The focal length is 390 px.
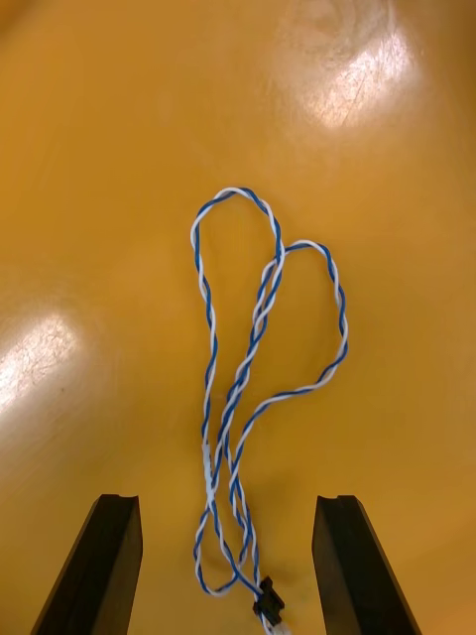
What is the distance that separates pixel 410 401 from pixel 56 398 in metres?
0.119

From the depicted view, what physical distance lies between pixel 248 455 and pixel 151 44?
0.131 metres

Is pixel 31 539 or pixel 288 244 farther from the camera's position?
pixel 31 539

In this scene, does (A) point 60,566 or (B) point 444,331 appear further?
(A) point 60,566

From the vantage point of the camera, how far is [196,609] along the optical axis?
0.148 metres

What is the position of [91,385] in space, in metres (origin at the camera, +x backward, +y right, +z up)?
(-0.131, -0.046, -0.023)

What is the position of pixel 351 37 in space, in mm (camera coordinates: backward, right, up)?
(-109, 34, 79)

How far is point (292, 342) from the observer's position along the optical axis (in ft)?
0.414

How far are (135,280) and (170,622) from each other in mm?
132

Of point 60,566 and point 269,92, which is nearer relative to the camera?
point 269,92

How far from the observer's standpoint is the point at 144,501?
139 millimetres

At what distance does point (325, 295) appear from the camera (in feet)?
0.404

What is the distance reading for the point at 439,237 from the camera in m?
0.119

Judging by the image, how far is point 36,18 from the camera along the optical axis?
0.359 feet

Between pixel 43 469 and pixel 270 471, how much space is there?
80mm

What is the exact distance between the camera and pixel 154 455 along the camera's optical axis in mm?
135

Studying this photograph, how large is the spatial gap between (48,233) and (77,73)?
0.047 m

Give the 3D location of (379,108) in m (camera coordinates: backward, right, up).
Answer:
(-0.113, 0.044, 0.061)

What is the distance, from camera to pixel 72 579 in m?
0.081

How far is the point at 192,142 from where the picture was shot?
0.378ft

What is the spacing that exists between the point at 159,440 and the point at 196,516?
0.106 feet
